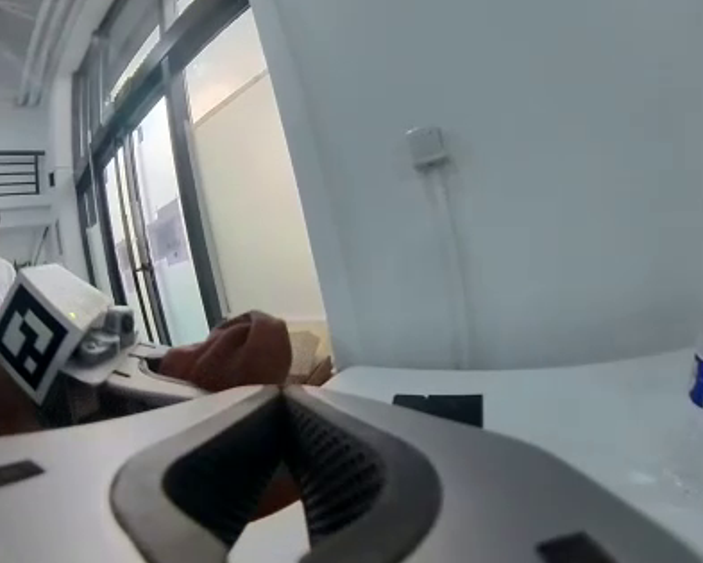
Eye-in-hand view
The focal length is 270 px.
Which would the camera see as farther away: the point at column 415, row 404 or the point at column 333, row 159?
point at column 333, row 159
Depth to the dark slab, please. Answer in inches. A rough figure will do. Just the number. Don't guess: give null if it isn't shown.
14
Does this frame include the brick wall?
No
